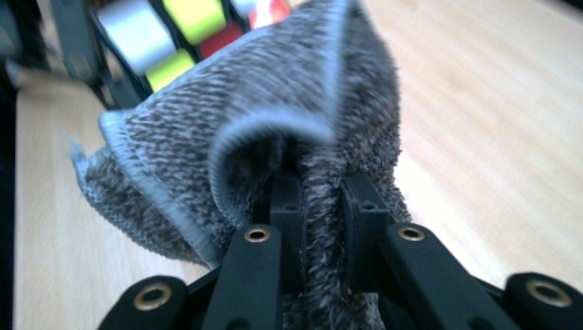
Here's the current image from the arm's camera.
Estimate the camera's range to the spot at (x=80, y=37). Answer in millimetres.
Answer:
102mm
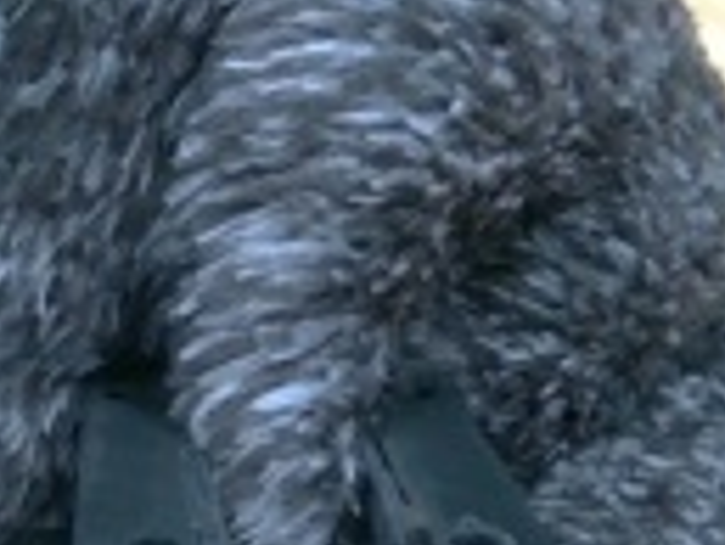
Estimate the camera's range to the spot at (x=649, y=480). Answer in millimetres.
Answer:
107mm
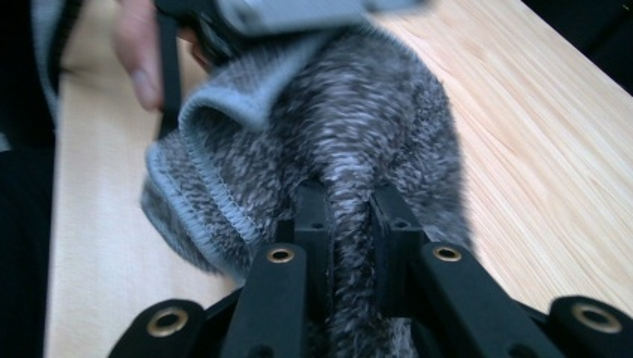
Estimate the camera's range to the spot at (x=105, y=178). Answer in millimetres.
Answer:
205mm
